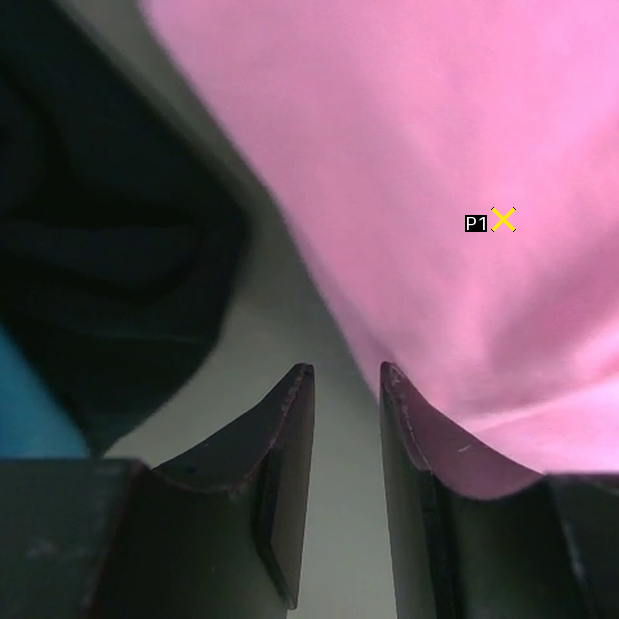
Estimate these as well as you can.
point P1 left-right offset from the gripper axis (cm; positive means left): -3.8
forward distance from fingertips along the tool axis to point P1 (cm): 1.5
